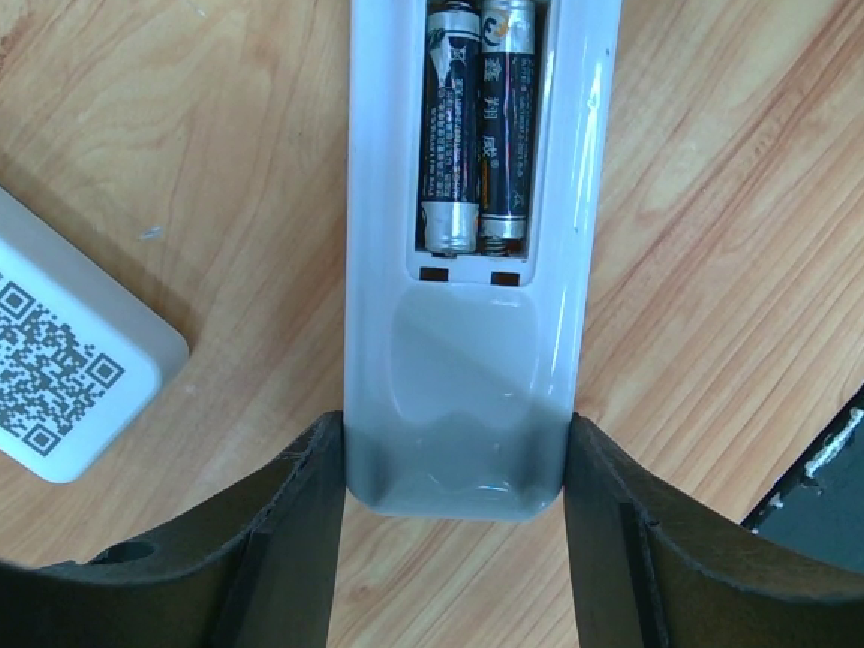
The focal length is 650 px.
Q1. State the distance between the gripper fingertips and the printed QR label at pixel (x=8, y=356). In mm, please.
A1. 90

